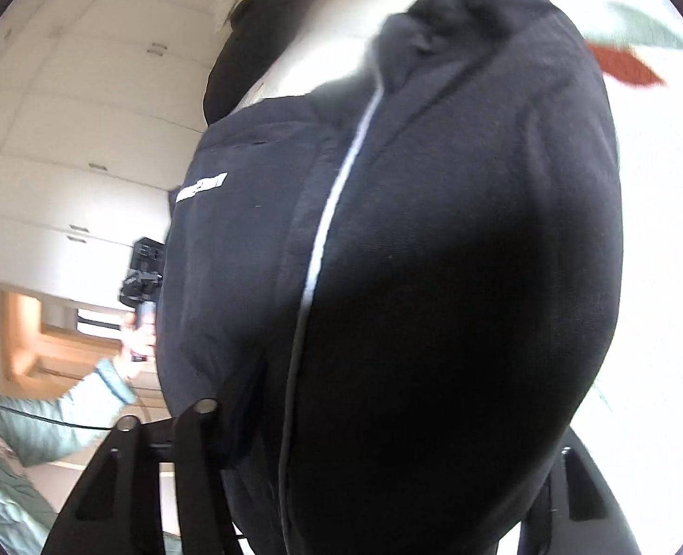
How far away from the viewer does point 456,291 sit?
10.0 centimetres

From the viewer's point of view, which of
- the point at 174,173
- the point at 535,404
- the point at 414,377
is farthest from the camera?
the point at 174,173

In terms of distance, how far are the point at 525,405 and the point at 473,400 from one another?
1.9 centimetres

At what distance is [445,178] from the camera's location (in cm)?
11.2

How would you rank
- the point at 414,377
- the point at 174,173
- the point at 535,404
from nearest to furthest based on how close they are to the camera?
the point at 535,404, the point at 414,377, the point at 174,173

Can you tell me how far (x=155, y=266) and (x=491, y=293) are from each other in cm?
57.0

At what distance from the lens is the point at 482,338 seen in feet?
0.294

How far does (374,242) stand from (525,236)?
0.210ft

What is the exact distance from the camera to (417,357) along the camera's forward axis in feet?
0.332

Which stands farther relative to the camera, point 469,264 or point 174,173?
point 174,173

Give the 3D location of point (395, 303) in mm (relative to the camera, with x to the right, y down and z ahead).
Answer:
(21, 10, 112)

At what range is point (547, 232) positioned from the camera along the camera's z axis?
84 millimetres

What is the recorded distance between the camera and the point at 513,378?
0.261 ft

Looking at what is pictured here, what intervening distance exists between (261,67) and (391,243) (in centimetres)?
88.1

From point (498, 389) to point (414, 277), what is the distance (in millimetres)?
54

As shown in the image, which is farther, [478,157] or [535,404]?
[478,157]

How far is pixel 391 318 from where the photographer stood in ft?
0.365

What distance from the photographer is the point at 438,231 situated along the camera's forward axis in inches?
4.26

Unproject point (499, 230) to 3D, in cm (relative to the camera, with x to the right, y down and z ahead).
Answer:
(6.0, -1.8, 9.4)

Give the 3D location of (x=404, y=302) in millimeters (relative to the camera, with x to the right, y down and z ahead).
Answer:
(25, 10, 110)

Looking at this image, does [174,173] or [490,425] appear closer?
[490,425]

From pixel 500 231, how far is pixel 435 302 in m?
0.037

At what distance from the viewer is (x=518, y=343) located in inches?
3.22
